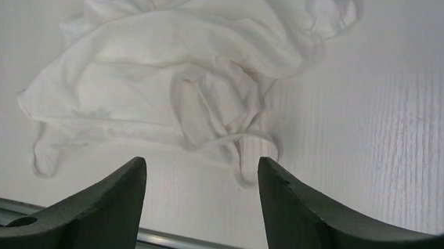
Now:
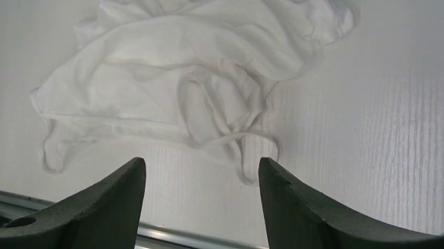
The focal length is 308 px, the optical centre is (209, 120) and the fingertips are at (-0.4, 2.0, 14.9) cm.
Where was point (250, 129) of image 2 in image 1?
[248, 130]
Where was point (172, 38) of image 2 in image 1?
[164, 35]
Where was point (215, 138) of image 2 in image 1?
[212, 139]
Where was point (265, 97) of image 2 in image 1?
[263, 96]
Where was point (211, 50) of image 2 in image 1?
[204, 47]
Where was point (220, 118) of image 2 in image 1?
[216, 119]
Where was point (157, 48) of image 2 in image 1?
[148, 45]
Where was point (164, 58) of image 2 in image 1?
[155, 56]
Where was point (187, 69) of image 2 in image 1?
[180, 67]
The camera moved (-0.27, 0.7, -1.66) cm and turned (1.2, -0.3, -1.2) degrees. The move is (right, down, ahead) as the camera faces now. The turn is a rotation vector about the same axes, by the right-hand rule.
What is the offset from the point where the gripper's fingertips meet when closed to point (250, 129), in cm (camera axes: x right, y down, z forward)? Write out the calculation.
Match in image 1: (248, 130)
Lens distortion: small
Corrected for the turn = (248, 130) rotated by (-1.2, 0.3, 1.2) degrees = (249, 137)
Disparity in y = 137 - 129 = 8 px, too small to triangulate
Depth ≈ 31.0 cm
Right of the camera = (x - centre x) × depth / focal length = (250 - 209) × 31.0 / 308 = 4.1 cm
Down from the camera = (y - centre y) × depth / focal length = (129 - 120) × 31.0 / 308 = 0.9 cm
From the fingertips = (right, down, depth) - fingertips = (4.1, 0.9, 31.0) - (-0.4, 2.0, 14.9) = (4.5, -1.1, 16.1) cm
Between the fingers? no
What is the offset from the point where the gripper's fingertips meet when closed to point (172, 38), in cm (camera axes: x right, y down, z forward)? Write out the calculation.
Match in image 1: (164, 35)
Lens distortion: small
Corrected for the turn = (164, 35) rotated by (-1.2, 0.3, 1.2) degrees = (168, 41)
Disparity in x = 168 - 172 = -4 px, too small to triangulate
Depth ≈ 30.0 cm
Right of the camera = (x - centre x) × depth / focal length = (172 - 209) × 30.0 / 308 = -3.6 cm
Down from the camera = (y - centre y) × depth / focal length = (38 - 120) × 30.0 / 308 = -8.0 cm
From the fingertips = (right, down, depth) - fingertips = (-3.6, -8.0, 30.0) - (-0.4, 2.0, 14.9) = (-3.2, -10.0, 15.1) cm
Between the fingers? no
